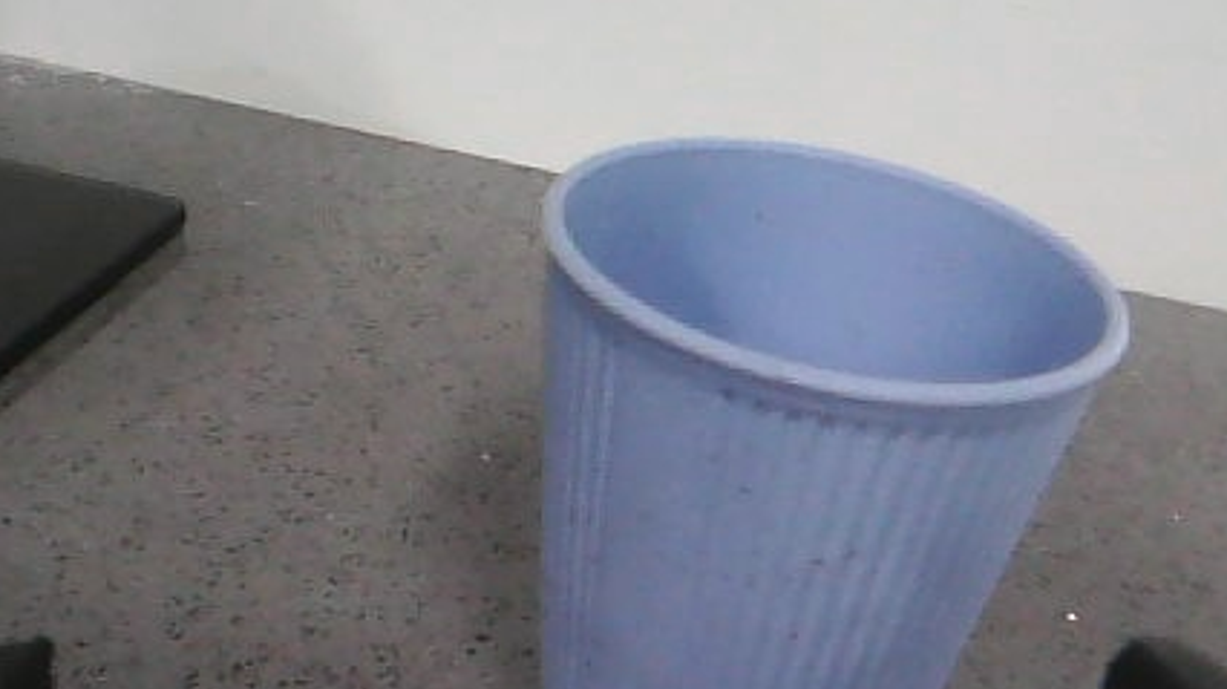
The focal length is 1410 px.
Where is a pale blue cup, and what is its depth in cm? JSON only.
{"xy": [805, 537], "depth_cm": 16.7}
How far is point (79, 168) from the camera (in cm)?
43.3
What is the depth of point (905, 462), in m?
0.16
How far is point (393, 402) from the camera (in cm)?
34.5
